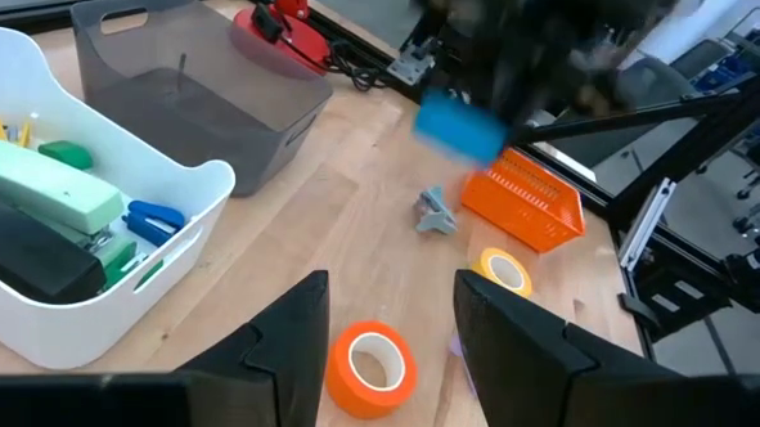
- gap fingertips the green-and-black stapler seen at <28, 220>: 0.202 metres
- fingertip plane to the orange roll seen at <372, 360>: 0.155 metres
- vertical end effector jog to the orange roll seen at <372, 360> in wrist frame: 0.153 metres down
